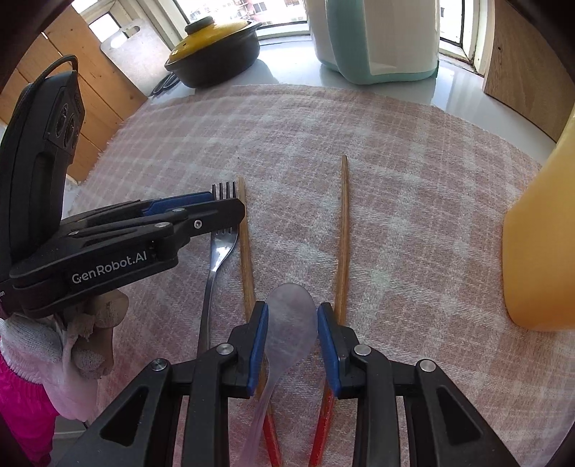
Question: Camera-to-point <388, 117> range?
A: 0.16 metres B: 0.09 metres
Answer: A

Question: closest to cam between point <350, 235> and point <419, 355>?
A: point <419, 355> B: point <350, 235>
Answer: A

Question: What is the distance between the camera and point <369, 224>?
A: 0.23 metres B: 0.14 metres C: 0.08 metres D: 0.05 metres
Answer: B

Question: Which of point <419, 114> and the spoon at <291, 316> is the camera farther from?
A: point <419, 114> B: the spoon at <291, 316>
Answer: A

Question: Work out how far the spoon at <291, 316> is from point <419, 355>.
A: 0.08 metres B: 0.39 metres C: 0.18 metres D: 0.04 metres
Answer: A

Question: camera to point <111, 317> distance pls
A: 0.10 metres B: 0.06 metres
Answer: A

